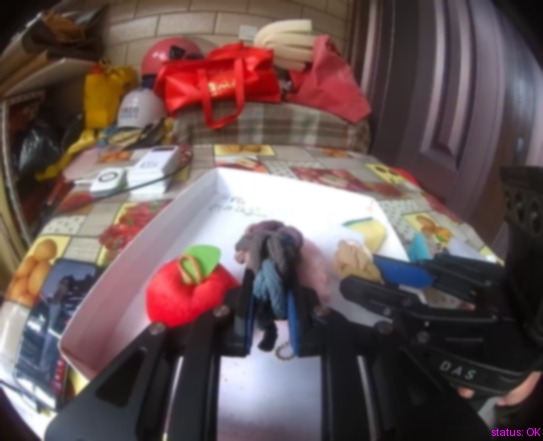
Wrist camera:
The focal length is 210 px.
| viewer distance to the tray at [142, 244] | 16 cm |
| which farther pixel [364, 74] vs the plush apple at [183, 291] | pixel [364, 74] |
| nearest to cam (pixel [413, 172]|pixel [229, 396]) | pixel [229, 396] |
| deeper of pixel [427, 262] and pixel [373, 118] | pixel [373, 118] |
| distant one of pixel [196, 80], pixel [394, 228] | pixel [196, 80] |
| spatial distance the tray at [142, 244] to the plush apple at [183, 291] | 8 cm |
